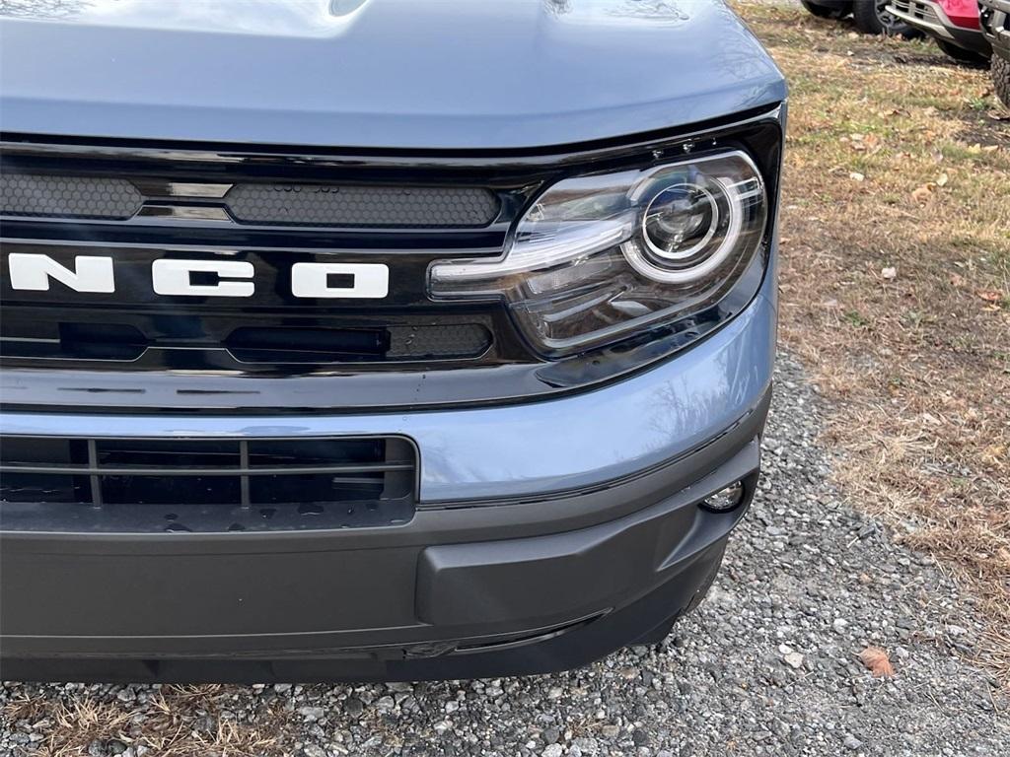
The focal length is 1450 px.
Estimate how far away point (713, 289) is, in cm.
164.3
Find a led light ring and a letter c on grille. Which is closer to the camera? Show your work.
Led light ring: at (702, 266), depth ≈ 162.7 cm
Letter c on grille: at (183, 280), depth ≈ 147.8 cm
Depths: 147.8 < 162.7
Answer: letter c on grille
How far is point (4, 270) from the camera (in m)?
1.455
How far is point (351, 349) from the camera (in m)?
1.541
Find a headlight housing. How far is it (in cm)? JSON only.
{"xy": [622, 250], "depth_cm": 158.9}
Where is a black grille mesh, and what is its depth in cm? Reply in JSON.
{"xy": [361, 206], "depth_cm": 148.9}
